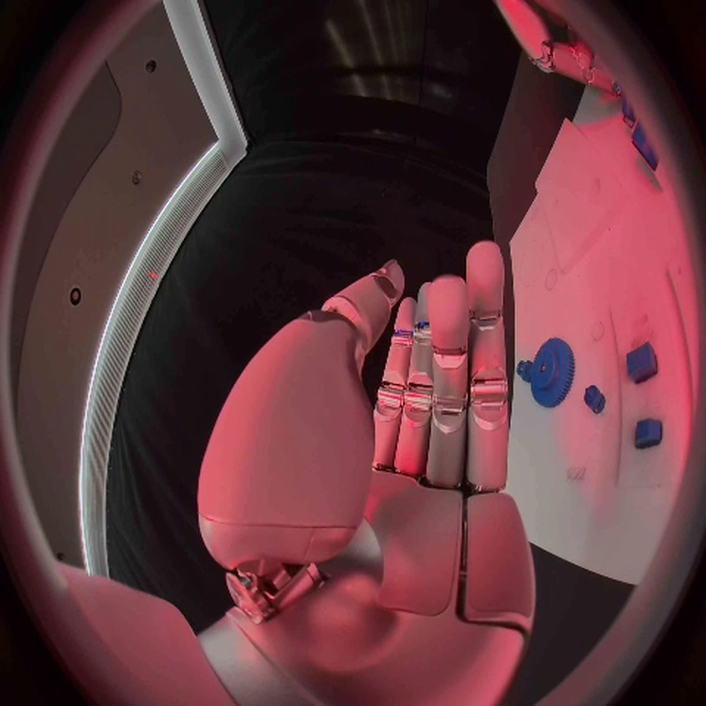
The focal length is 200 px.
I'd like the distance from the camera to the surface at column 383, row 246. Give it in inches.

29.3 in.

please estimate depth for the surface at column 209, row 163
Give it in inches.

46.3 in.

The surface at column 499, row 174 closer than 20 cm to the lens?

No.

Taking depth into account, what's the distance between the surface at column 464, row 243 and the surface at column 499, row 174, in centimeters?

36.9 cm.

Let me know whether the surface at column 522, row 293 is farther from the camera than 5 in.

Yes.

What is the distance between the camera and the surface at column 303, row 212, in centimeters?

88.2 cm.

